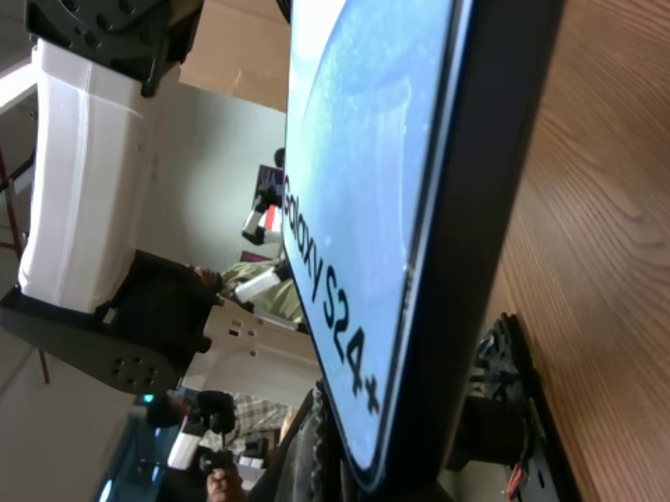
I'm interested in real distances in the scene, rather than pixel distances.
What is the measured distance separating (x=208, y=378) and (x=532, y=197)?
463mm

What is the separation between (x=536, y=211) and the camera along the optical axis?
1.881 ft

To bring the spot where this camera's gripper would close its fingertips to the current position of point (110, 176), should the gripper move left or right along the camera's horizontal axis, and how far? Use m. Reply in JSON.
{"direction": "left", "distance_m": 0.135}

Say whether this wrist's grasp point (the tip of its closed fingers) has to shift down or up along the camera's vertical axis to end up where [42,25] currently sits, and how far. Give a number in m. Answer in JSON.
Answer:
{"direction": "up", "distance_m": 0.135}

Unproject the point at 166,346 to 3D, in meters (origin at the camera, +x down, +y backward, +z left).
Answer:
(0.071, -0.343, 0.124)

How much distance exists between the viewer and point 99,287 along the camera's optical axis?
316 mm

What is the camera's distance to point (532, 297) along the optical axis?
1.764ft

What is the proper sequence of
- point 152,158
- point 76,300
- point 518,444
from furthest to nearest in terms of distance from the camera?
point 518,444, point 76,300, point 152,158

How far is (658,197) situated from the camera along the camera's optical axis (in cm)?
38.5

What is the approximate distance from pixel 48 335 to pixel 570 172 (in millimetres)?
540

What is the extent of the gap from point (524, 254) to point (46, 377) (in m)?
5.42

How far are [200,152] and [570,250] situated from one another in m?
4.70

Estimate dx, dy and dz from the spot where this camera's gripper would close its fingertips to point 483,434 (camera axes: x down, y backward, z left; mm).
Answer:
(153, -359, -146)

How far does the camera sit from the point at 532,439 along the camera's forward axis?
43.9 cm

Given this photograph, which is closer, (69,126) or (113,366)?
(69,126)

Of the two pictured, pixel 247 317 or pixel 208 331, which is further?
pixel 247 317

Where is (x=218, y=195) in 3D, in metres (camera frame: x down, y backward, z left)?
(-0.589, -4.915, 1.234)

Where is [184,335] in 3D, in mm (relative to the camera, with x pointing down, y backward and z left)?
(64, -351, 113)

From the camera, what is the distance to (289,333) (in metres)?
0.39

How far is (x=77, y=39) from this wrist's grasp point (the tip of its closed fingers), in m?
0.23

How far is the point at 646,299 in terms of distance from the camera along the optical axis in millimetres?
371

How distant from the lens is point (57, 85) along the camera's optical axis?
23.9 cm

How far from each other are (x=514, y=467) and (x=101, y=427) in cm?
529.5

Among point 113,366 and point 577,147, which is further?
point 577,147

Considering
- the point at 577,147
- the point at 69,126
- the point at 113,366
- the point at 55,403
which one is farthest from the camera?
the point at 55,403

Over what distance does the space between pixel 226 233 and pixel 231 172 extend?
67.4cm

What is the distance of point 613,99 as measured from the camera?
1.560ft
